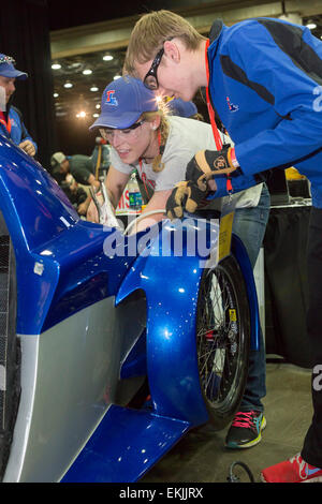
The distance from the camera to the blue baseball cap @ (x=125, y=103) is 2325 millimeters.
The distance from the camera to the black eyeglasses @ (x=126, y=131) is 2377 millimeters.
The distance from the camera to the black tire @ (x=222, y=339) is 2410 millimeters.
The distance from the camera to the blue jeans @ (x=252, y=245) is 2547 millimeters.
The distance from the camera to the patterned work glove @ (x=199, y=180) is 1985 millimeters.
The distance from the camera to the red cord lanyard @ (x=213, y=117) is 2153 millimeters.
